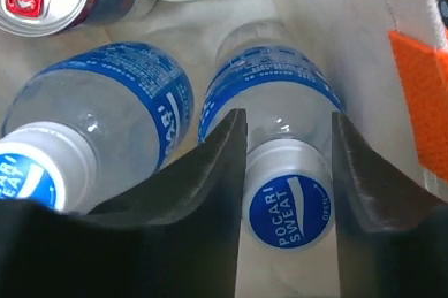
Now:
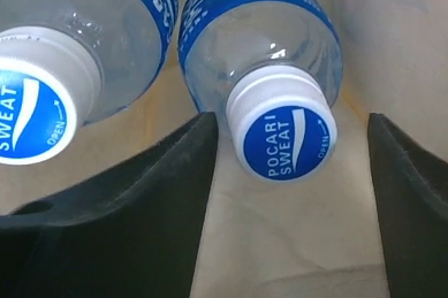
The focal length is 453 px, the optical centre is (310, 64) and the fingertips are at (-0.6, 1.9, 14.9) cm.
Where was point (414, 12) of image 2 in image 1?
[371, 67]
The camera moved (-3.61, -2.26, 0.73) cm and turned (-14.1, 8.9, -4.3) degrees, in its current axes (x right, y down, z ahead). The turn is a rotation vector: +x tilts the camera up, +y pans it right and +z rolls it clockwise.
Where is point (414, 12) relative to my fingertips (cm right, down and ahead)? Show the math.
Same point in image 1: (371, 67)
Lens distortion: small
Without the rotation = (371, 67) rotated by (14.1, -8.9, 4.3) degrees = (305, -44)
Disparity in x = 305 - 414 = -109 px
Pixels from centre = 305 - 310 = -5 px
Depth = (focal length * move right - pixels from centre * move ahead) / disparity = (453 * (-3.61) - (-5) * 0.73) / (-109) = (-1635.33 - (-3.65)) / (-109) = -1631.68 / (-109) = 15.0 cm
Right of the camera = (x - centre x) * depth / focal length = (414 - 310) * 15.0 / 453 = 3.4 cm
Down from the camera = (y - centre y) * depth / focal length = (12 - 64) * 15.0 / 453 = -1.7 cm
Offset = (right, down, depth) - fingertips = (3.4, -1.7, 15.0) - (-0.6, 1.9, 14.9) = (4.0, -3.6, 0.1) cm
Between the fingers? no
